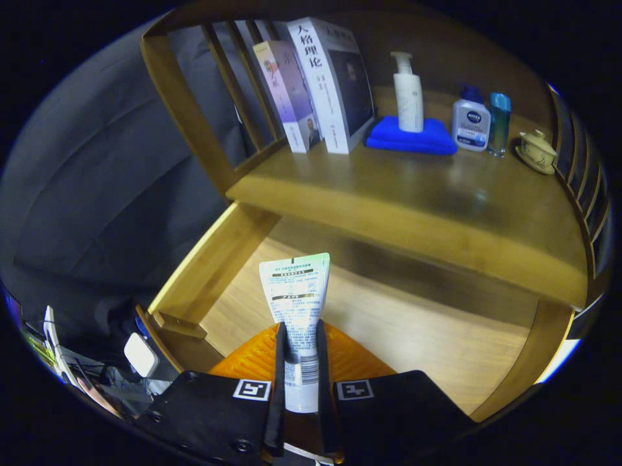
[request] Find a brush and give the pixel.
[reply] not visible
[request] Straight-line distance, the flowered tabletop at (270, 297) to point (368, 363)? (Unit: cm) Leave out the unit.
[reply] flowered tabletop not found
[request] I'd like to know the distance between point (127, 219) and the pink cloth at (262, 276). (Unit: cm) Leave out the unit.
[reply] not in view
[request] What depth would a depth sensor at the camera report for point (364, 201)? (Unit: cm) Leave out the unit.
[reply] 21.9
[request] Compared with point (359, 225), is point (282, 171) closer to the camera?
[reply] no
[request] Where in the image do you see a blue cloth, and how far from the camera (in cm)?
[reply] (411, 137), 26.3 cm
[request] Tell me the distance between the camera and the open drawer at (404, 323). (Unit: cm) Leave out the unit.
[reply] 21.6
